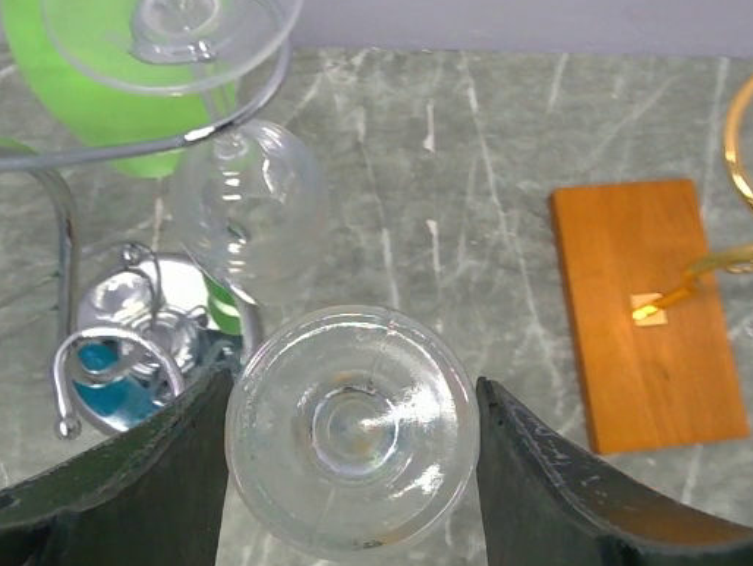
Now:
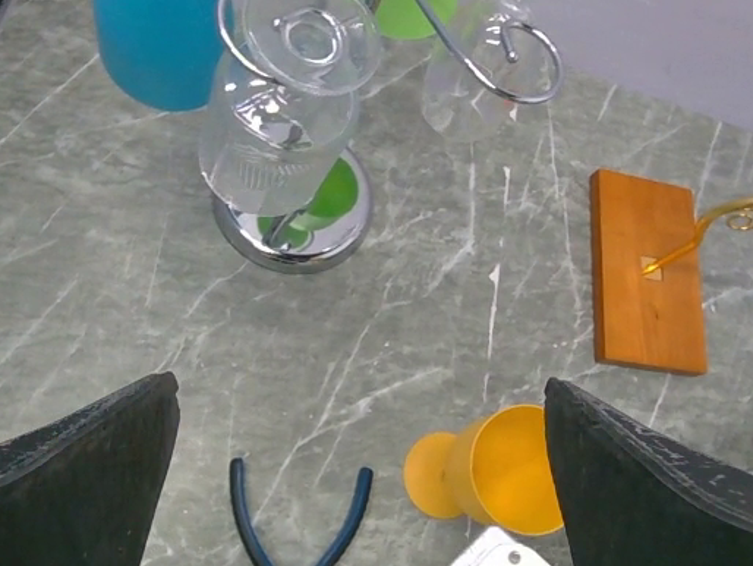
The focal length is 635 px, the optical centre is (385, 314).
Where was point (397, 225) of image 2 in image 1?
hidden
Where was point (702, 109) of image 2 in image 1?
[694, 50]
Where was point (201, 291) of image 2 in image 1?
hidden
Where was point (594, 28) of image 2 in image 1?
[508, 0]
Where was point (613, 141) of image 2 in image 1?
[573, 137]
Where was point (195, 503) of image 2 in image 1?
out of view
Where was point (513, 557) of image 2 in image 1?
out of view
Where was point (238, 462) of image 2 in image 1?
out of view
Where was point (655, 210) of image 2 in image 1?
[643, 224]
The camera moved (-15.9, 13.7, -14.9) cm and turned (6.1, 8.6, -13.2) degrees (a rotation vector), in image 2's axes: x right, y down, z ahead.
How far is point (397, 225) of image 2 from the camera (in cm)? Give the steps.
Match in image 1: hidden, so can't triangulate
Estimated depth: about 62.1 cm
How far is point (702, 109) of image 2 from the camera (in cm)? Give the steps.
Match in image 1: (694, 50)
Lens distortion: small
Corrected for the turn = (694, 50) rotated by (-6.1, -8.6, 13.2) degrees = (616, 198)
Shift in y = 198 - 109 = 89 px
Pixels from centre = 198 - 314 = -116 px
Depth = (focal length * move down - pixels from centre * move ahead) / shift = (635 * 13.7 - (-116) * (-14.9)) / 89 = (8699.5 - 1728.4) / 89 = 6971.1 / 89 = 78.3 cm
